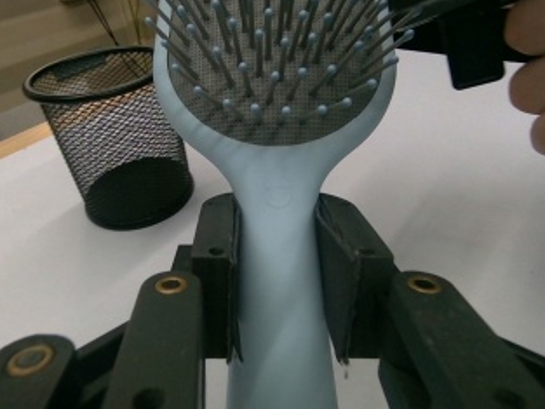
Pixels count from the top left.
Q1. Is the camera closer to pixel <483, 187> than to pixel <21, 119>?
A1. yes

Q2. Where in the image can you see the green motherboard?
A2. I can't spot any green motherboard.

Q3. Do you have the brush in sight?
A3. yes

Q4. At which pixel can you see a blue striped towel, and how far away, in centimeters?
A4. This photo doesn't show any blue striped towel.

